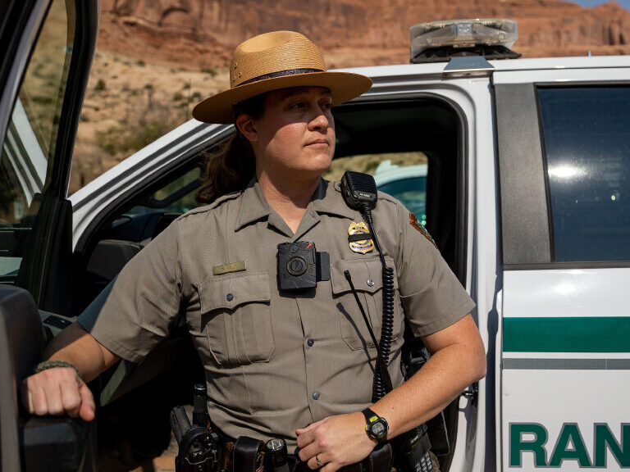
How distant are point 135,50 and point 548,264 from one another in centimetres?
4323

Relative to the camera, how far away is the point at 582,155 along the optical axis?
171 centimetres

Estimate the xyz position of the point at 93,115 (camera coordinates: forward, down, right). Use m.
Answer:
(24.07, -4.48, -8.18)

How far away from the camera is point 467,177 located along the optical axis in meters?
1.84

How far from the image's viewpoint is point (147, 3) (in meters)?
43.8

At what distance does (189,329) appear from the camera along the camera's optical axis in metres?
1.64

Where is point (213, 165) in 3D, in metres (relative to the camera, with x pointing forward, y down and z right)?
(1.96, -0.22, -0.31)

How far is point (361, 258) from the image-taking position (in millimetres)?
1617

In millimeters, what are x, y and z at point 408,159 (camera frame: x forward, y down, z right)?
(20413, -2481, 3040)

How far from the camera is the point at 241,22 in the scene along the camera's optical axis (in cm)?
4803

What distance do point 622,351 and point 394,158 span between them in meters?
17.4

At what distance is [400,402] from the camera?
1.47 meters

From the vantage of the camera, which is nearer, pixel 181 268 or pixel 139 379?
pixel 181 268

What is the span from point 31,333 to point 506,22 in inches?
74.9

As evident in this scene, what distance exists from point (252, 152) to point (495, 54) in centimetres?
95

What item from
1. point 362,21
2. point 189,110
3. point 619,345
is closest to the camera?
point 619,345

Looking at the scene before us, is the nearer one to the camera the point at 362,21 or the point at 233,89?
the point at 233,89

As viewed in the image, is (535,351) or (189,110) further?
(189,110)

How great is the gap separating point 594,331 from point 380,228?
0.59 metres

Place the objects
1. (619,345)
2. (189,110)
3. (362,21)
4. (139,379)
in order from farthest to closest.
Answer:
(362,21) > (189,110) > (139,379) > (619,345)

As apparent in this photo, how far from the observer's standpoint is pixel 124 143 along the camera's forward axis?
20731 millimetres

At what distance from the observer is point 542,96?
182 cm

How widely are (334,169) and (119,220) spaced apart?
56.8ft
